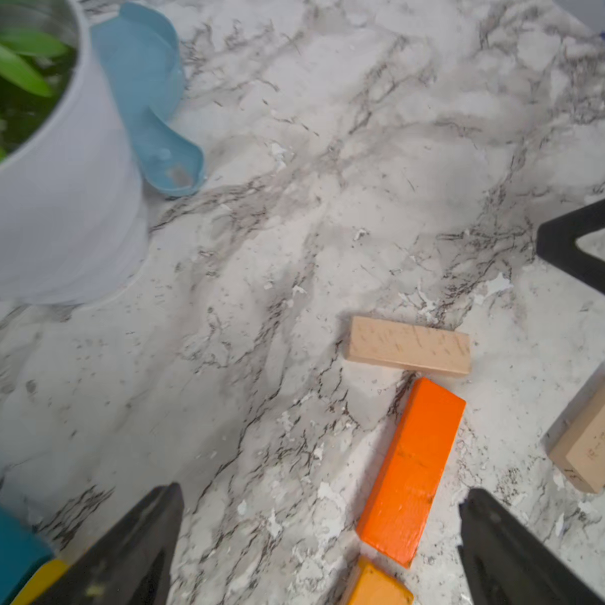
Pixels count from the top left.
Prompt: if the hand moves 6 inches straight ahead, does it still fall short of the white ribbed plant pot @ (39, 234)
Response: No.

Prompt: Based on the wrist camera, what up or down move of the end effector aligns it with the white ribbed plant pot?
Response: Up: 2.0 inches.

Prompt: Right or left: which way to slide the gripper toward the white ribbed plant pot?
Response: Left.

